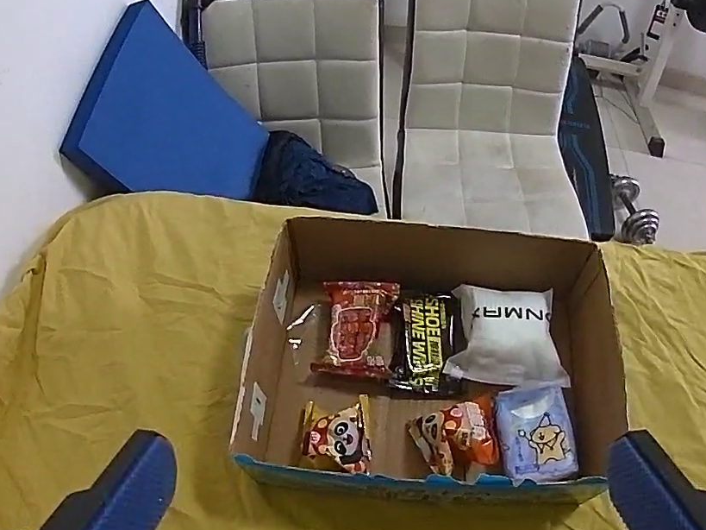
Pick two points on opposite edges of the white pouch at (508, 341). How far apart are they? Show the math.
Actual size ≈ 9.5 cm
Edges: (506, 387), (512, 291)
Apparent size = √((512 − 506)² + (387 − 291)²) = 96 px
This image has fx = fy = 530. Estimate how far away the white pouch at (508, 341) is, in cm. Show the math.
Depth = focal length × actual size ÷ apparent size = 530 × 9.5 ÷ 96 = 52.4 cm
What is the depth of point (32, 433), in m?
0.439
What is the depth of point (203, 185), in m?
0.845
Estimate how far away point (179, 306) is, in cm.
55.9
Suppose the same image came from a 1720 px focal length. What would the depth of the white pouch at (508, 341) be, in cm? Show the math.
Depth = focal length × actual size ÷ apparent size = 1720 × 9.5 ÷ 96 = 170.2 cm
